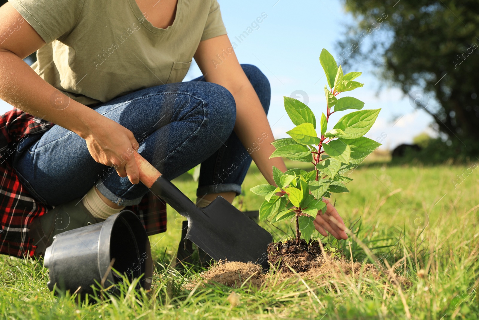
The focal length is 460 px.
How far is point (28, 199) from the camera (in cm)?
100.8
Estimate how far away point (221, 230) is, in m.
0.930
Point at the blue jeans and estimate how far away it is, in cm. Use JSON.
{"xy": [160, 141], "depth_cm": 95.5}
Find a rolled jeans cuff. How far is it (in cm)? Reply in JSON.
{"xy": [116, 197], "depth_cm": 97.4}
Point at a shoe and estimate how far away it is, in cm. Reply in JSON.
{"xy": [59, 223], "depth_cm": 100.3}
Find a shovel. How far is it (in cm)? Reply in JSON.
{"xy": [211, 221], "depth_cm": 92.9}
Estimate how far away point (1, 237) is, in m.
1.006
